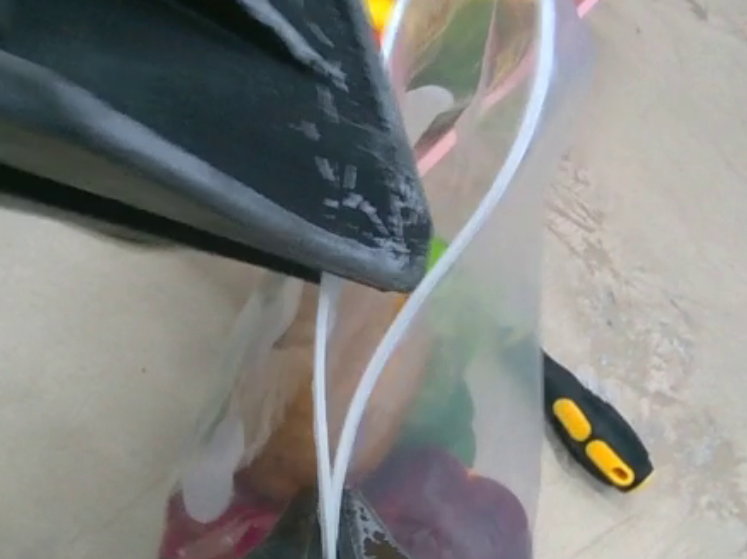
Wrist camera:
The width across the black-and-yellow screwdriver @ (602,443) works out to 3 centimetres.
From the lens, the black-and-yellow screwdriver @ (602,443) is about 37 centimetres away.
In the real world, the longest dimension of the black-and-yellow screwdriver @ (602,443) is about 7 centimetres.
